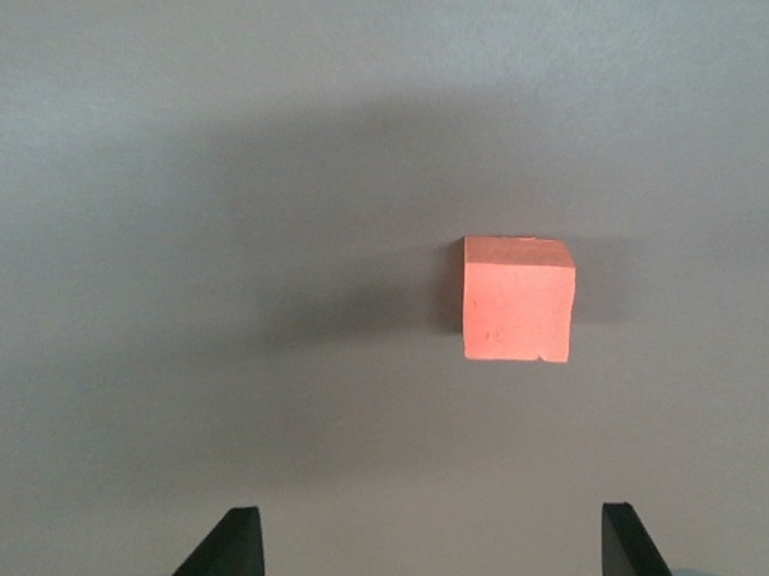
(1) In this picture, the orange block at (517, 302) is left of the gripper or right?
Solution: right
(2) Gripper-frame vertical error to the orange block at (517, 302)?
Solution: up 0.041 m
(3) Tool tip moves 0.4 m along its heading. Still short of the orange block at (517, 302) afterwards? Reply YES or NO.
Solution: NO
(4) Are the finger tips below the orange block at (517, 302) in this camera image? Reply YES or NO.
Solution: YES
